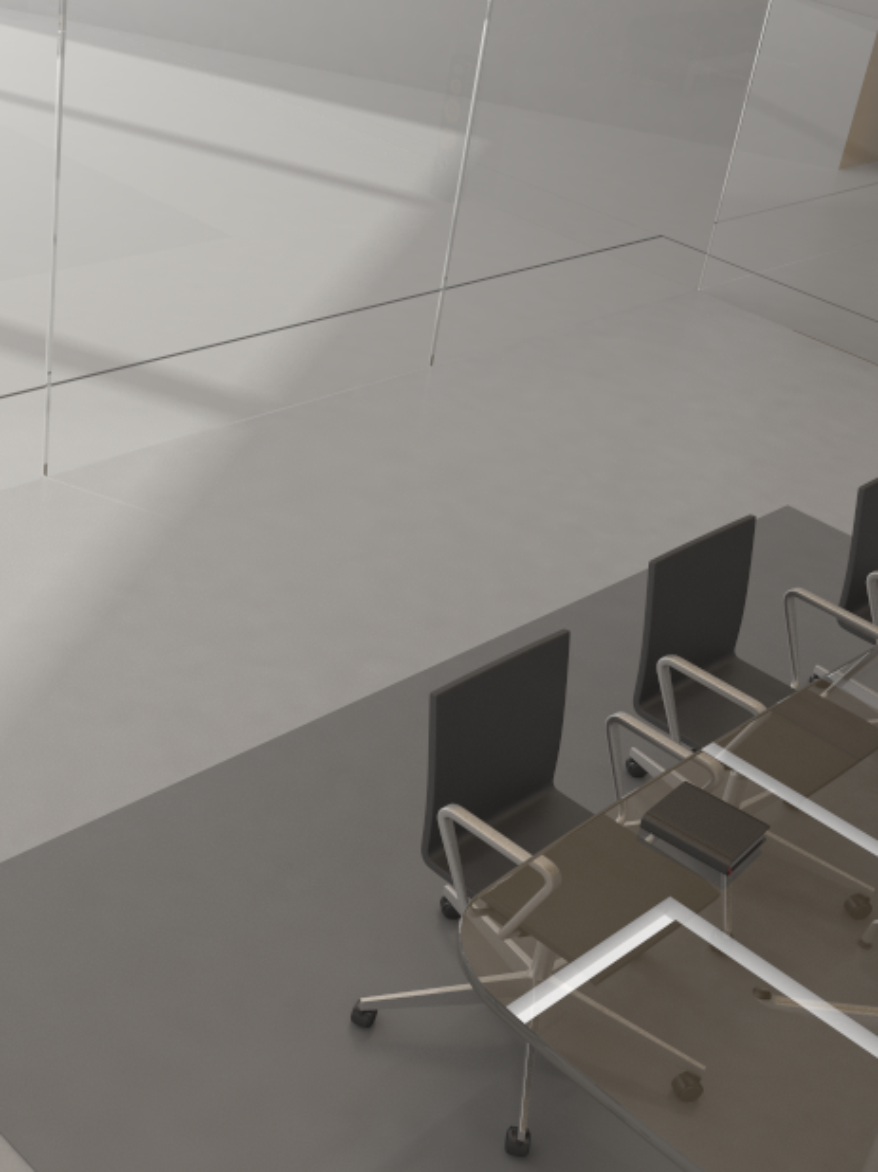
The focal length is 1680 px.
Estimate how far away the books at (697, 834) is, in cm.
308.5
